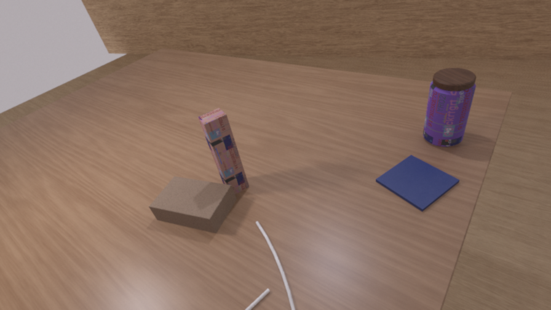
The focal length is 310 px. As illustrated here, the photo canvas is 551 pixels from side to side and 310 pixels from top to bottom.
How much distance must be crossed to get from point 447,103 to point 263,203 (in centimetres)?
40.5

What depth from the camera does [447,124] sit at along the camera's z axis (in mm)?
621

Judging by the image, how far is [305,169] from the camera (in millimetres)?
683

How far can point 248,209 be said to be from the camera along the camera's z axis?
2.036 ft

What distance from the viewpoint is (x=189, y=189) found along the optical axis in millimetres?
633

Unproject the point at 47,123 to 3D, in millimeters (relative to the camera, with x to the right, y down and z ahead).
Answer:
(-811, -110, 1104)

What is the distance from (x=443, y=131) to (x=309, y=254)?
0.375 meters

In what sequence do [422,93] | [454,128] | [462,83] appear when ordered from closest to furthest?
1. [462,83]
2. [454,128]
3. [422,93]

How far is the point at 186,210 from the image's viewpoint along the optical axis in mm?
587

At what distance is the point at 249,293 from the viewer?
483mm

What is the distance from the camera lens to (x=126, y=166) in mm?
809

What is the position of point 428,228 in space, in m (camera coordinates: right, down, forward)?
(0.254, 0.122, 0.517)

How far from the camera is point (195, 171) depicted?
2.440 ft

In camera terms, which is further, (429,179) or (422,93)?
(422,93)

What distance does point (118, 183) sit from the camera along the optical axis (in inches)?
29.94

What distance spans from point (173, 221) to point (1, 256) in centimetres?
36.7

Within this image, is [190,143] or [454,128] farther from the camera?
[190,143]

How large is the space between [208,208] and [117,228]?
0.215 m

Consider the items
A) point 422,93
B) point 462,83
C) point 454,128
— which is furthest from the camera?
point 422,93

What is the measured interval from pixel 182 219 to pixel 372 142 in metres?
0.445

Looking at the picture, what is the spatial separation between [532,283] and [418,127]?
1081 millimetres

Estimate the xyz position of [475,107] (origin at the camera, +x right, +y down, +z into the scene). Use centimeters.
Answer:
(48.0, -11.3, 74.8)

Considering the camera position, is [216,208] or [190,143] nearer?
[216,208]
